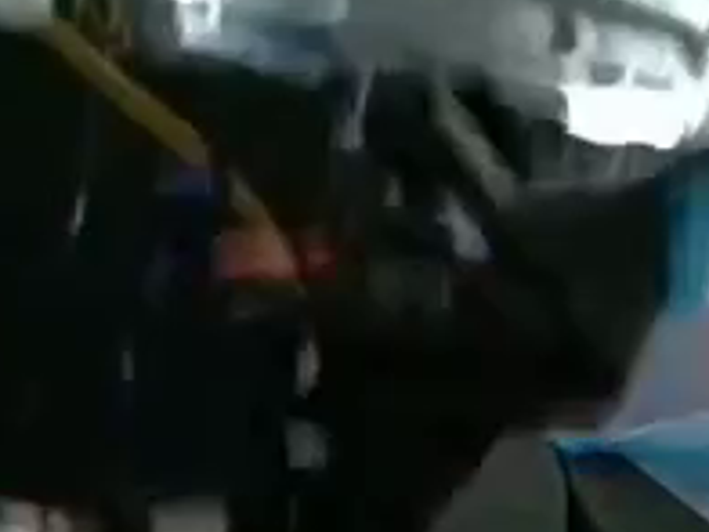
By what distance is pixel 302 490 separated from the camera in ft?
1.55

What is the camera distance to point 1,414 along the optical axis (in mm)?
1774

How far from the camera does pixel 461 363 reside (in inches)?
16.45

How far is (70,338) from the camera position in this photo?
1825mm

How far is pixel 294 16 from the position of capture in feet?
12.78

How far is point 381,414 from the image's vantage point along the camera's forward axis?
442mm

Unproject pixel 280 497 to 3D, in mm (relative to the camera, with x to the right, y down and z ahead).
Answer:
(-29, 95, 481)

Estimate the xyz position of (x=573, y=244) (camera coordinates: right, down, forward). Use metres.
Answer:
(0.075, -0.007, 0.392)

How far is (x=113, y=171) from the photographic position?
1.92m

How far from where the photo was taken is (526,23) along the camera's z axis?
3.84 meters

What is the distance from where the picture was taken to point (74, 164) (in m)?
1.91
